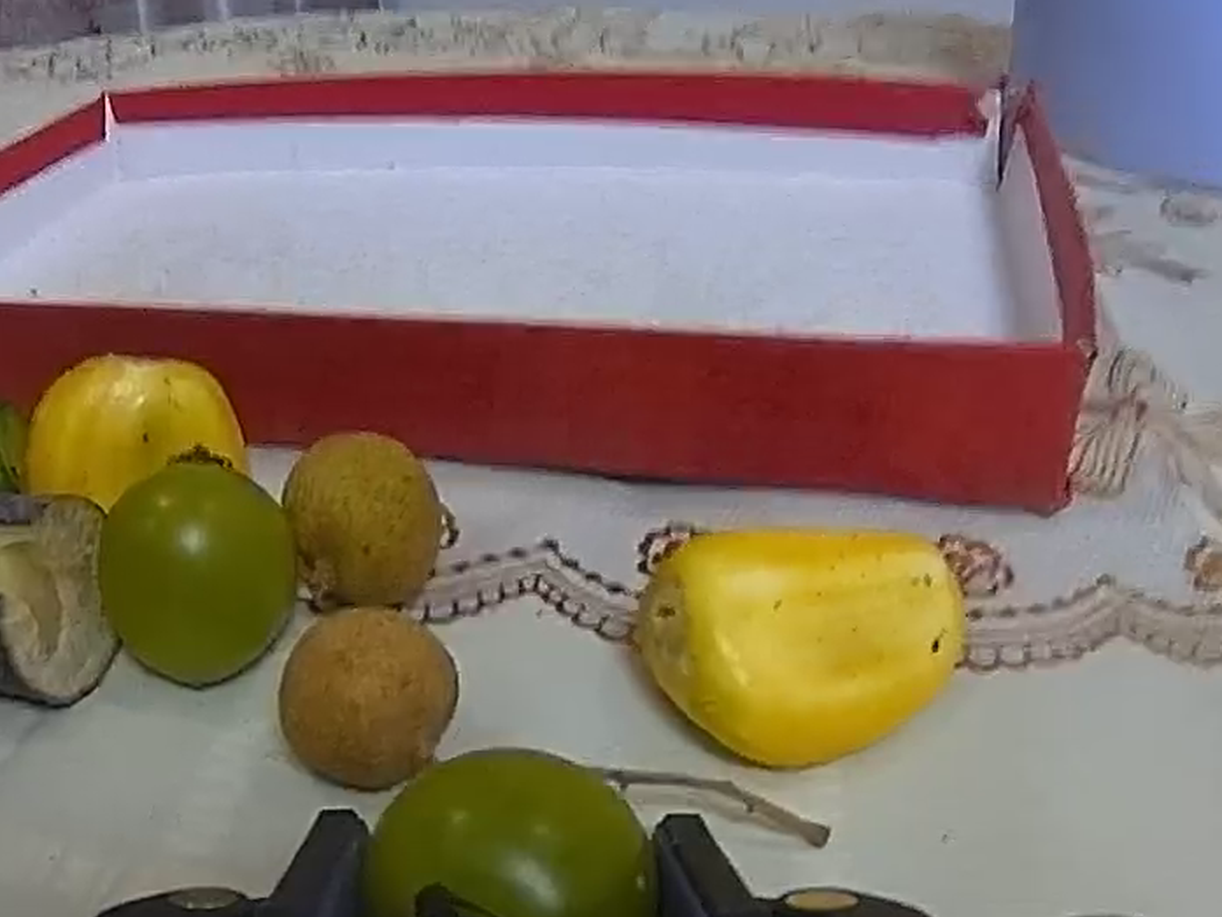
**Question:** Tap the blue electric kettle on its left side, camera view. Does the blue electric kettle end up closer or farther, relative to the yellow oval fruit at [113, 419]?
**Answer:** Farther

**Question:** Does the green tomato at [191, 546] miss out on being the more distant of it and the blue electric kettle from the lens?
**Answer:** Yes

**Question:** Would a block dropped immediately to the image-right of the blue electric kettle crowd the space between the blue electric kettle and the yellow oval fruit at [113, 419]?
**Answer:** No

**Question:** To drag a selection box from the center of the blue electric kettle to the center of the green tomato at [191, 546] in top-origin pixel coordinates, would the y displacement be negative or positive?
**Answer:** Positive

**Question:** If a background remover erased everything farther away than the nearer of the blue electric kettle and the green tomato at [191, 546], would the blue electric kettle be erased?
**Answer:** Yes

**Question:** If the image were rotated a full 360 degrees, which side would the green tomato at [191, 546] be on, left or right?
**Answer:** Left

